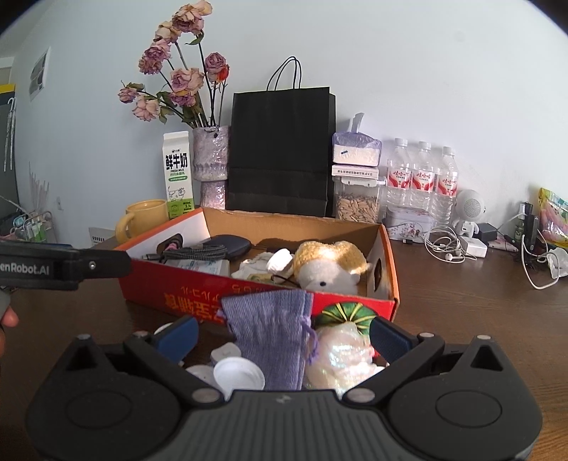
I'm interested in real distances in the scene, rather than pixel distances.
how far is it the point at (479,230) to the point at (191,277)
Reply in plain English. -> The estimated distance from the point at (191,277) to the point at (479,230) is 26.5 inches.
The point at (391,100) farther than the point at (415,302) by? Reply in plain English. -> How much farther the point at (391,100) is than the point at (415,302) from the camera: 8.7 inches.
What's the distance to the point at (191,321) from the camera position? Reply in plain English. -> The distance between the camera and the point at (191,321) comes out to 4.6 inches.
